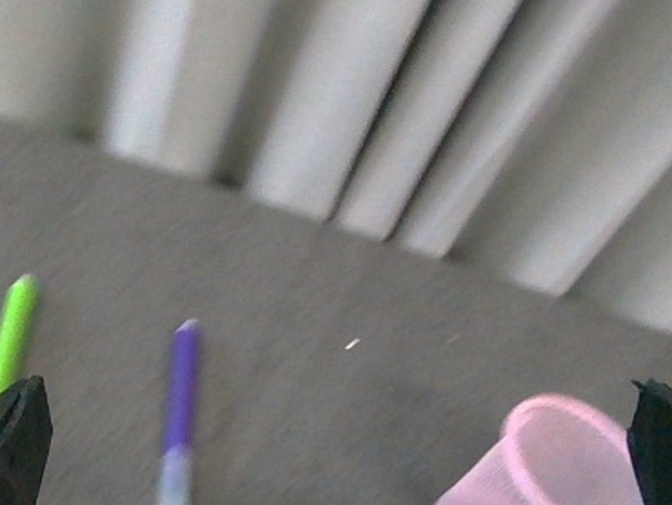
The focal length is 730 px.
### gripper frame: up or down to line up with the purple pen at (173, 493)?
down

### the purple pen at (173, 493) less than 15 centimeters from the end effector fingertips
nope

